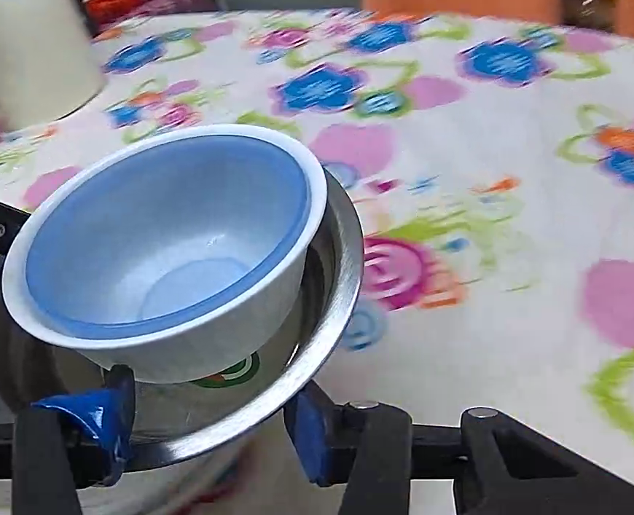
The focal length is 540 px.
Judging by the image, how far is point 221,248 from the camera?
18.0 centimetres

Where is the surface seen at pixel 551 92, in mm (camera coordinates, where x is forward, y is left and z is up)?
(384, -187, 124)

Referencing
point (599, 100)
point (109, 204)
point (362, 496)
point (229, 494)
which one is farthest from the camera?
point (599, 100)

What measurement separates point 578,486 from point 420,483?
14.5cm

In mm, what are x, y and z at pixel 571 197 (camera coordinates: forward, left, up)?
(301, -154, 34)

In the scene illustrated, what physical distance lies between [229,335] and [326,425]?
38 millimetres

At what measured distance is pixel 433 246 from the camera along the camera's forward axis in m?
0.293

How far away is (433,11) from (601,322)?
815 mm

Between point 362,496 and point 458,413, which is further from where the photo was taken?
point 458,413

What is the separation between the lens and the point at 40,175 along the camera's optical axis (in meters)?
0.434

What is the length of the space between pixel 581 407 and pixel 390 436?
16.4 centimetres

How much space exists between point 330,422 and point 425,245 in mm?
206

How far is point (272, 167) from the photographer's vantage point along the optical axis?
16.5 centimetres

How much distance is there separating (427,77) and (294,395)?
0.368 metres

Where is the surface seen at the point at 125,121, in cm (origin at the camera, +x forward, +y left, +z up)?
(47.0, 17.4, 12.7)

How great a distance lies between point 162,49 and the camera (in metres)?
0.598

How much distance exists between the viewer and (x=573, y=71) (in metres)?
0.402

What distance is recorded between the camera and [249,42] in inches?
21.76

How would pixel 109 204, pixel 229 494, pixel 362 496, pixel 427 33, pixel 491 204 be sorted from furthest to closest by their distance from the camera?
pixel 427 33, pixel 491 204, pixel 229 494, pixel 109 204, pixel 362 496

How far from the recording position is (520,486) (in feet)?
0.222

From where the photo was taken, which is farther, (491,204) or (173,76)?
(173,76)

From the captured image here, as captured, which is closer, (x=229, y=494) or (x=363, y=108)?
(x=229, y=494)

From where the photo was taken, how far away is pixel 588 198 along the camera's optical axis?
297mm
